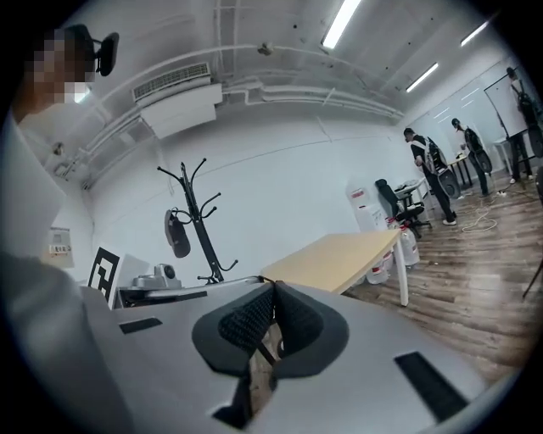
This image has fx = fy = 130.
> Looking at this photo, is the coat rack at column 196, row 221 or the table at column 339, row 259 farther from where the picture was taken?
The table lies farther out.
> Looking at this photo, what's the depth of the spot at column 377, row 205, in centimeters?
Close to 156.1 cm.
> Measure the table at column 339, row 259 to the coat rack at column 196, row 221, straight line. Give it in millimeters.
About 938 mm, straight-line.
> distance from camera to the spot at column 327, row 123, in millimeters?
Around 2049 mm.
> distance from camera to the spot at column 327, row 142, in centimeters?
It's about 195.2 cm away.
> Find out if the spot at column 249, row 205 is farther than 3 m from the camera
No
